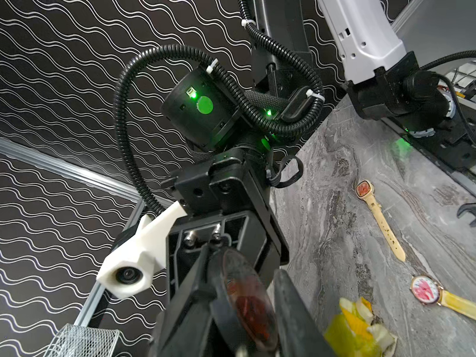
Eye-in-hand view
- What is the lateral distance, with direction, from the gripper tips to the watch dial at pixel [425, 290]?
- 224 millimetres to the right, roughly.
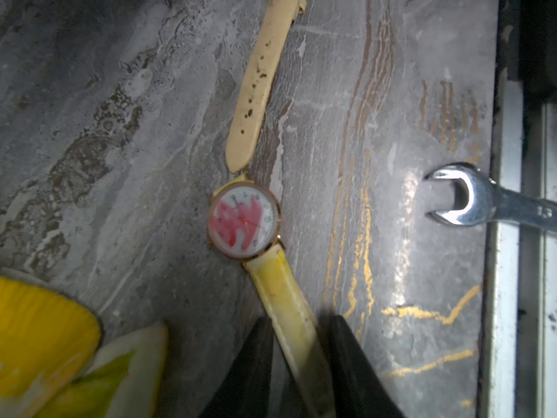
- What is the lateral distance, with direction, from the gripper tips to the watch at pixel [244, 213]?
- 26 millimetres to the left, roughly.
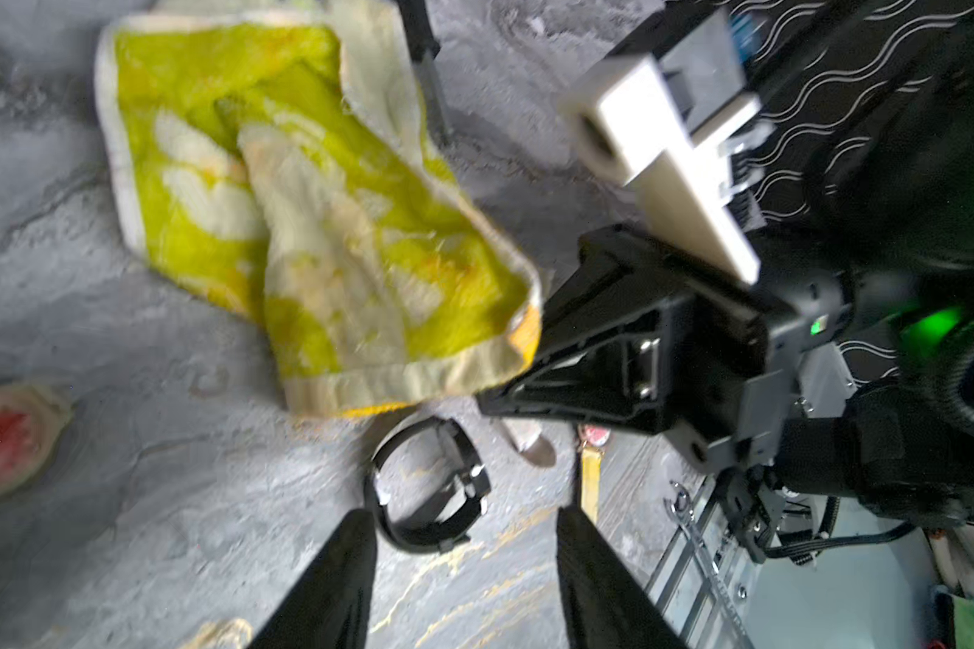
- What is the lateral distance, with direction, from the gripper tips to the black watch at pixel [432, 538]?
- 18 millimetres to the left, roughly.
